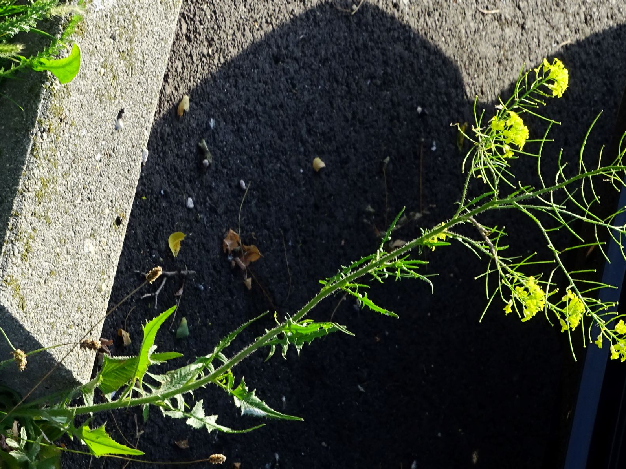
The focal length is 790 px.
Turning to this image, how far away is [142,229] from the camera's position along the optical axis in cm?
289

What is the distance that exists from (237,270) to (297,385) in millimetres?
516

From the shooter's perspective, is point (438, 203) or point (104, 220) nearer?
point (104, 220)

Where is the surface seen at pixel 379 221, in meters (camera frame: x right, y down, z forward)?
(0.28, -0.06, 3.38)

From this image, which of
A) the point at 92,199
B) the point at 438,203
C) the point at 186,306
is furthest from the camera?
the point at 438,203

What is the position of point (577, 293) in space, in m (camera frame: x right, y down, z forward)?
(0.61, 0.14, 1.81)

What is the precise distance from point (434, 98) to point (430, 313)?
976mm

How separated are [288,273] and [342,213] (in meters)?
0.36

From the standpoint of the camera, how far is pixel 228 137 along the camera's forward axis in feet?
10.2

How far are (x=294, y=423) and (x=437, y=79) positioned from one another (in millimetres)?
1664

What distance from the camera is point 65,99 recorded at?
2172 millimetres

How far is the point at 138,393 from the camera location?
7.78 feet

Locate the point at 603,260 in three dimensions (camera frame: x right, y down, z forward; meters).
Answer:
(1.07, 0.10, 2.88)

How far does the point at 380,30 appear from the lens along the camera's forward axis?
3507 millimetres

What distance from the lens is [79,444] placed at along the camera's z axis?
8.49 ft

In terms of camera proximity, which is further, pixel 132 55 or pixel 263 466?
pixel 263 466

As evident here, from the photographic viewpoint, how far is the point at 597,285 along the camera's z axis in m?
2.88

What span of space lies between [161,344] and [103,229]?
2.15 ft

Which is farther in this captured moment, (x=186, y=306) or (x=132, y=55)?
(x=186, y=306)

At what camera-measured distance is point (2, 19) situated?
215 centimetres

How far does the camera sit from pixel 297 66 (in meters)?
3.28

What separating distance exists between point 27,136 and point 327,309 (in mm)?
1455

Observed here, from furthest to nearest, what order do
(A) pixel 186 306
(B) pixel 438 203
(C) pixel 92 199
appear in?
(B) pixel 438 203 → (A) pixel 186 306 → (C) pixel 92 199
